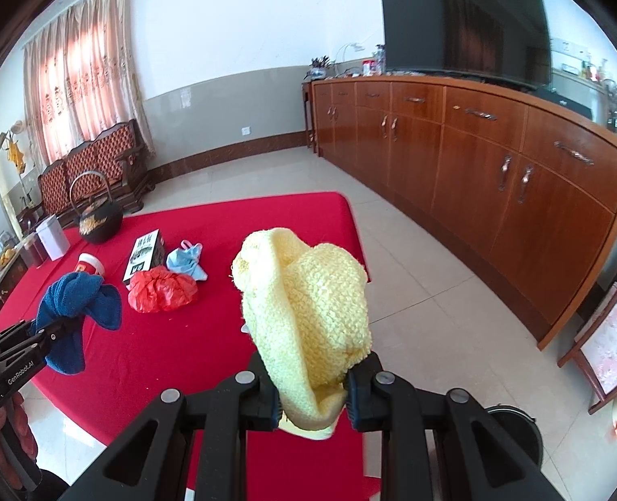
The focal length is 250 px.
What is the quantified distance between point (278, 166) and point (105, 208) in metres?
1.839

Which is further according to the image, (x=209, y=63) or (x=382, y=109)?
(x=209, y=63)

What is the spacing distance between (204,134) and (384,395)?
9.256ft

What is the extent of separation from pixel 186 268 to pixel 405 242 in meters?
1.022

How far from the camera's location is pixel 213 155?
2.459 meters

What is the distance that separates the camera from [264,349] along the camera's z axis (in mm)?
73

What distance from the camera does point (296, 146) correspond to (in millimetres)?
2698

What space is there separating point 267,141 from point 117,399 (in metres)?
2.765

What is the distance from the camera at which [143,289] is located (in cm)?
26.0

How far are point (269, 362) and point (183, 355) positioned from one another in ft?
0.737

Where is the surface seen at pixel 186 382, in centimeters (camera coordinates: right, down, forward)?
(-12.8, 13.5, 20.9)

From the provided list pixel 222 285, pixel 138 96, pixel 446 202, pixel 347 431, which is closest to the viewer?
pixel 347 431

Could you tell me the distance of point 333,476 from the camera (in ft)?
0.433

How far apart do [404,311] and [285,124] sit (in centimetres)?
243.1

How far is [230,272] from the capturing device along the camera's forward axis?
0.343 metres

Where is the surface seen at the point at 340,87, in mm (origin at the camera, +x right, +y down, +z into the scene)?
(225, -1179, 1503)

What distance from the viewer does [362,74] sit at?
1625 millimetres

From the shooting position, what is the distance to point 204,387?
0.206 meters

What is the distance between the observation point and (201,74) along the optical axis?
1.905 m

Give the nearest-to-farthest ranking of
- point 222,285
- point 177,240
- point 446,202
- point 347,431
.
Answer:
1. point 347,431
2. point 222,285
3. point 177,240
4. point 446,202

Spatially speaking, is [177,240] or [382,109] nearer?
[177,240]

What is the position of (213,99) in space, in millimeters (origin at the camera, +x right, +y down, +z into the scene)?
(-985, -1586, 2111)

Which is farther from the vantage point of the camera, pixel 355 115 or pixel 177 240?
pixel 355 115
